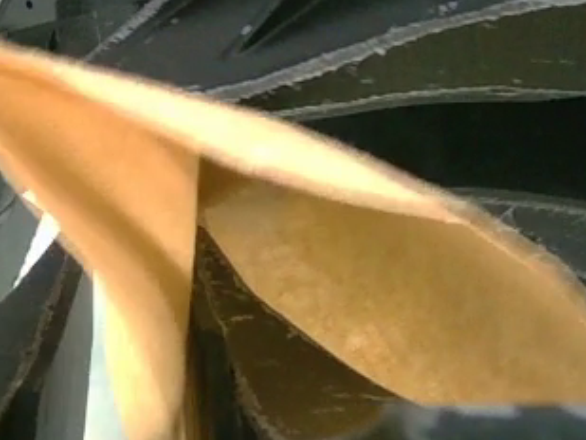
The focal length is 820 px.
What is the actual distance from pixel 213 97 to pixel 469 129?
4.8 cm

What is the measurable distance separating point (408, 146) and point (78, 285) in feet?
0.218

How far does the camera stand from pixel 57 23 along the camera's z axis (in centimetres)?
45.0

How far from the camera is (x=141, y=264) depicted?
0.120 m

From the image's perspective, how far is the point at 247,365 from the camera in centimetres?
8.6

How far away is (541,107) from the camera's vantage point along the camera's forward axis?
153 mm

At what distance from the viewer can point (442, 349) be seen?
145mm

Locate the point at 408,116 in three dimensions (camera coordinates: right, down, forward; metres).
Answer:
(0.020, -0.019, 0.154)

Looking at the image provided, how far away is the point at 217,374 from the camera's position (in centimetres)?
9.5

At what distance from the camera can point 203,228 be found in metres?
0.136

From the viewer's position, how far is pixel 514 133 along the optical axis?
5.96 inches

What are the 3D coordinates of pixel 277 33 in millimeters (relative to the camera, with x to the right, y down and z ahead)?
(-3, -32, 141)

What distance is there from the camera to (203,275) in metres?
0.118

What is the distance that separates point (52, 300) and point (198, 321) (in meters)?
0.021

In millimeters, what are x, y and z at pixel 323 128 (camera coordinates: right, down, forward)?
(5, -17, 151)

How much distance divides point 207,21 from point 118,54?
0.017 m
